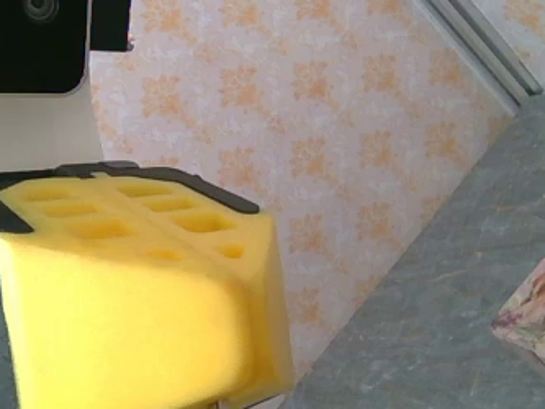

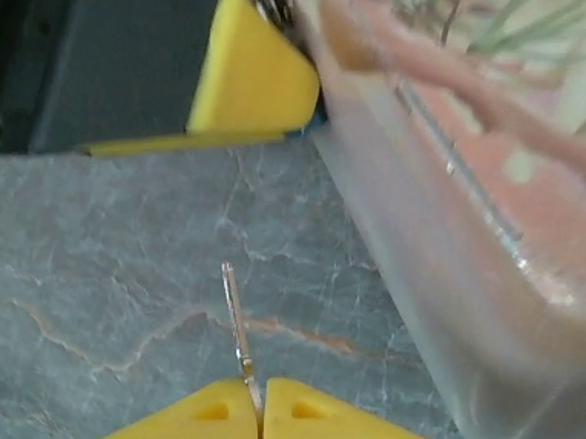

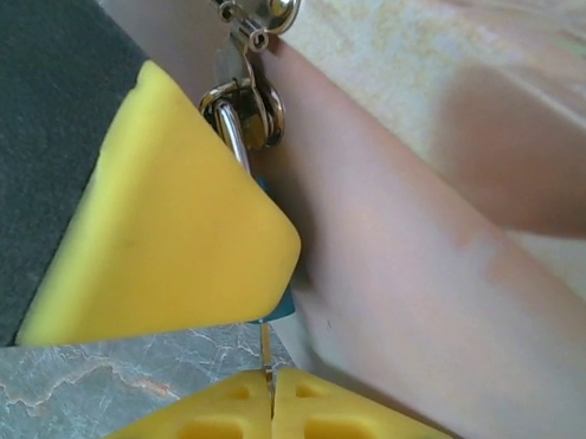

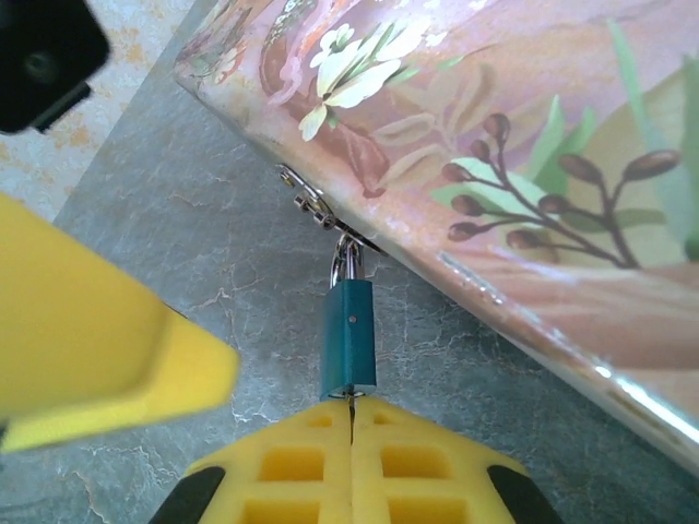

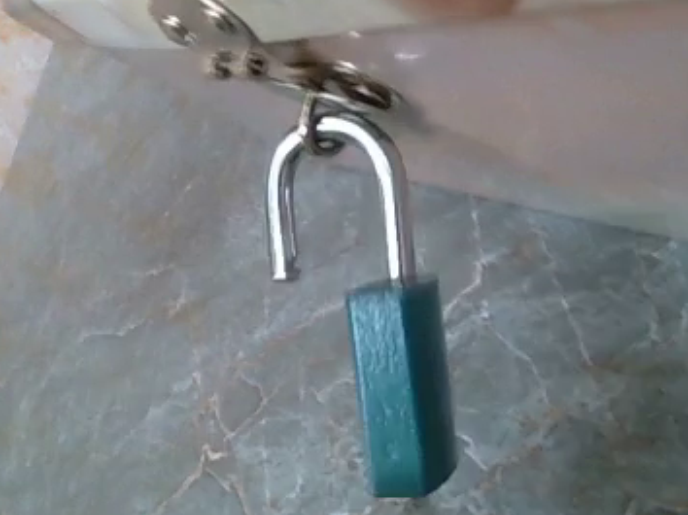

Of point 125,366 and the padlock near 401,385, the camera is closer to the padlock near 401,385.
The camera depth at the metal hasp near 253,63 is 4.0 inches.
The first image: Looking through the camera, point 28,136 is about 5.8 inches away.
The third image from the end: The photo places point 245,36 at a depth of 3.1 inches.
